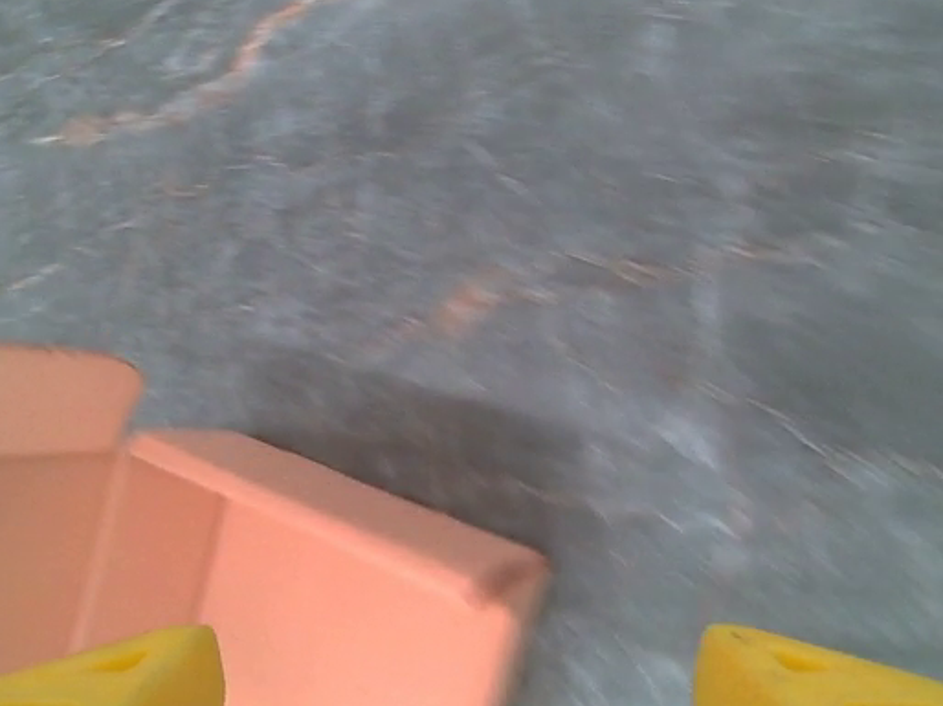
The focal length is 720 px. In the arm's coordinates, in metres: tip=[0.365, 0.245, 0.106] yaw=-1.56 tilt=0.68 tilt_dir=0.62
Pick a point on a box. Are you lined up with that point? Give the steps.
Box: at (320, 631)
Spot straight below the gripper: (608, 564)
Offset right in the image ≈ -0.081 m
Offset up in the image ≈ -0.023 m
Image right, in the arm's axes = (cos(yaw), sin(yaw)) = (cos(-1.56), sin(-1.56)) = (0.011, -1.000)
Image up, in the arm's axes = (-sin(yaw), cos(yaw)) = (1.000, 0.011)
Move = offset right · image right + offset up · image up = -0.081 · (0.011, -1.000) + (-0.023) · (1.000, 0.011) = (-0.024, 0.081) m
Target = tip + move = (0.365, 0.245) + (-0.024, 0.081) = (0.341, 0.326) m
Length of the move = √((-0.024)² + 0.081²) = 0.084 m
Lined up (within 0.02 m)? 0.084 ≥ 0.02, so no
